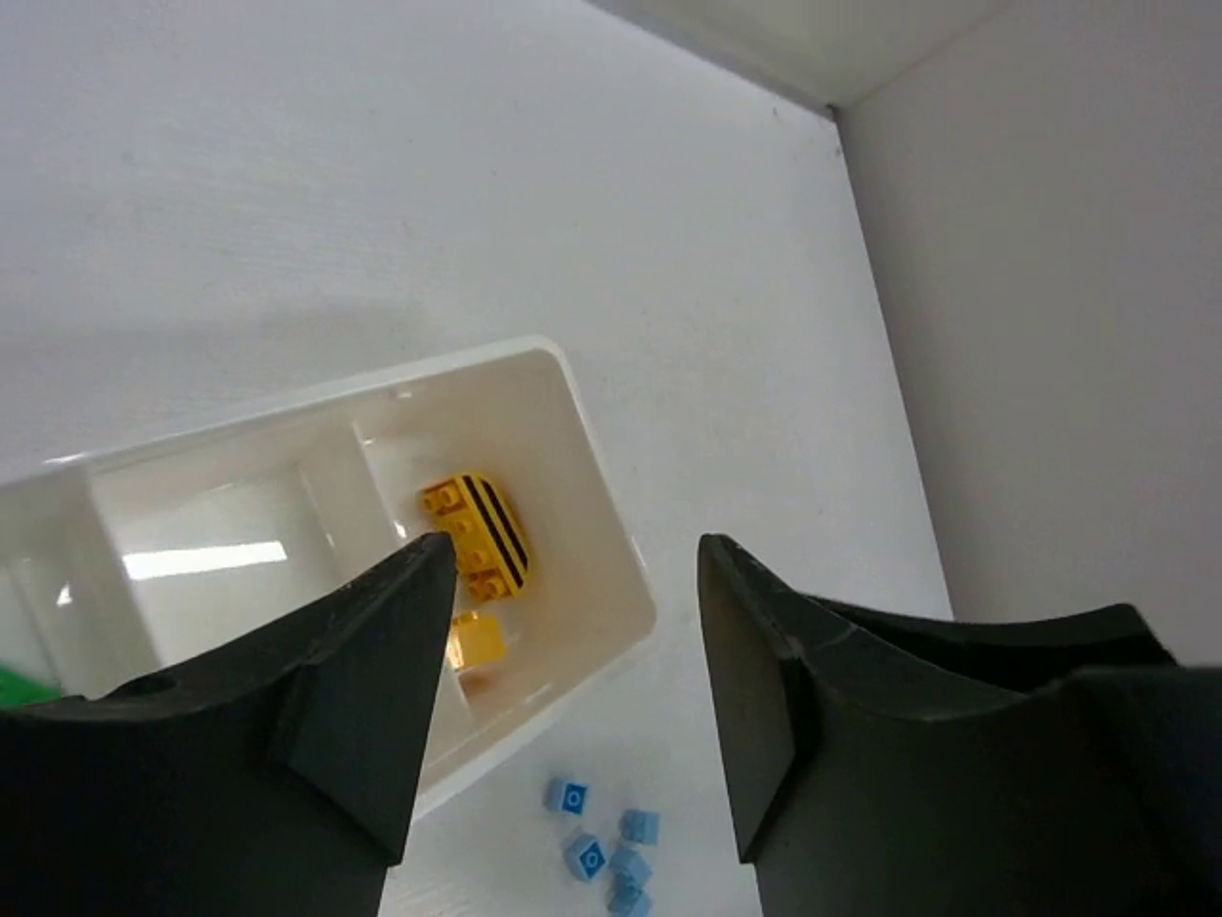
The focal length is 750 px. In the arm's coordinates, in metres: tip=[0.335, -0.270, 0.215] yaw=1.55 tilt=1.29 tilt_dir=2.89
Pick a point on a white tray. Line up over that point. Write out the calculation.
White tray: at (149, 553)
Spot straight below the gripper: (279, 637)
Error right in the image ≈ -0.053 m
Error up in the image ≈ 0.028 m
Image right, in the arm's axes = (cos(yaw), sin(yaw)) = (cos(1.55), sin(1.55)) = (0.021, 1.000)
Image up, in the arm's axes = (-sin(yaw), cos(yaw)) = (-1.000, 0.021)
Move = error right × image right + error up × image up = -0.053 × (0.021, 1.000) + 0.028 × (-1.000, 0.021) = (-0.029, -0.052) m
New position = tip + move = (0.335, -0.270) + (-0.029, -0.052) = (0.306, -0.322) m
Distance to move = √((-0.029)² + (-0.052)²) = 0.060 m
Lined up before the move (within 0.02 m)? 0.060 ≥ 0.02, so no
